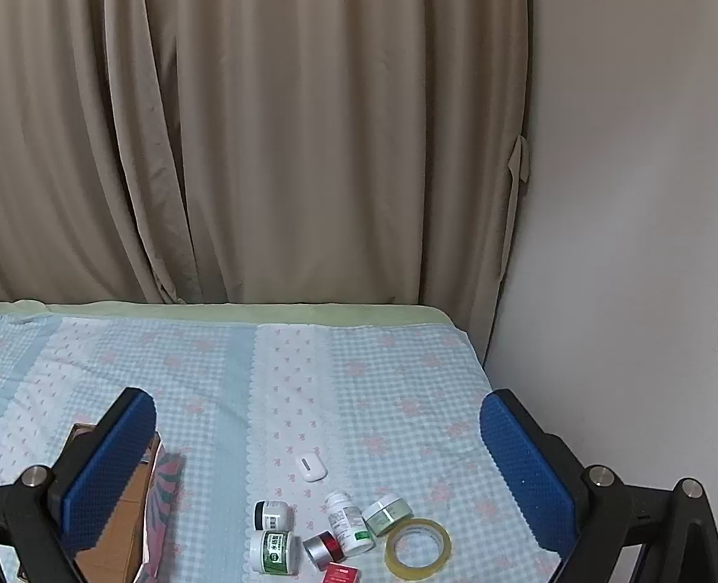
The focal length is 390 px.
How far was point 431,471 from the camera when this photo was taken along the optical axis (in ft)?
2.00

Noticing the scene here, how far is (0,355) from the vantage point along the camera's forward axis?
27.35 inches

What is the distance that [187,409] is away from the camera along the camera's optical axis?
68.7cm

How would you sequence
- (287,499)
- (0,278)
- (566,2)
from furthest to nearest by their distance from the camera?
(0,278) → (566,2) → (287,499)

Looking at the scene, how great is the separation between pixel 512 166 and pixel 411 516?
858mm

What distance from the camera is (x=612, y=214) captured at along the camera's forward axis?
638 mm

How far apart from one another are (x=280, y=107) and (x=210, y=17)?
29.7 cm

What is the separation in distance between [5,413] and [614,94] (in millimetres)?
1473

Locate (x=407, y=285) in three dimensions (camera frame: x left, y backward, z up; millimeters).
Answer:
(-140, -1099, 17)

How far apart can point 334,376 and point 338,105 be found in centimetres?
61.1

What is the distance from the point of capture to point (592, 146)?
0.67 metres

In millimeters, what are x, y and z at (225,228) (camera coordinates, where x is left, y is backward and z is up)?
(353, -972, 167)

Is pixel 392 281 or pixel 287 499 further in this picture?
pixel 392 281

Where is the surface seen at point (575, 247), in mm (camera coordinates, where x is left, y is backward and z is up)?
(-490, -763, 93)

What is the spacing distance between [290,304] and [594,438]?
82.0 cm

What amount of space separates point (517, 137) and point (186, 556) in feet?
3.78

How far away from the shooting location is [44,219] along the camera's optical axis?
2.638ft

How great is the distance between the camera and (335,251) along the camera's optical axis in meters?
1.00

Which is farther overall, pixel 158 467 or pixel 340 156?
pixel 340 156

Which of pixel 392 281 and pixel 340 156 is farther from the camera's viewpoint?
pixel 392 281

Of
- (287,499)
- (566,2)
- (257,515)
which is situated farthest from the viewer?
(566,2)

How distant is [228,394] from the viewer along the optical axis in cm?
73.7

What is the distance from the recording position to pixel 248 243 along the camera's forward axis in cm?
97.6
